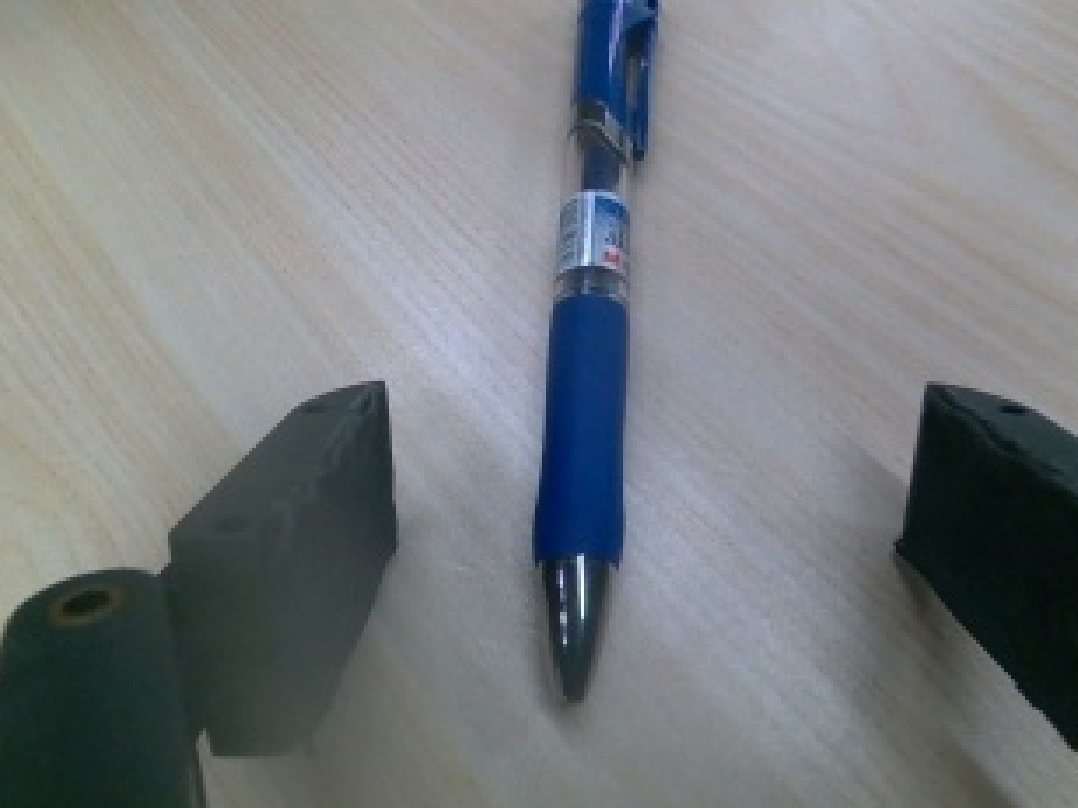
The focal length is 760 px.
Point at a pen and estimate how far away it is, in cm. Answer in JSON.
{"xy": [582, 505], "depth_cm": 9.8}
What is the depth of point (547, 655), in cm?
9.7
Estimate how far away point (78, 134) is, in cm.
14.5
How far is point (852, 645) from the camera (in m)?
0.098
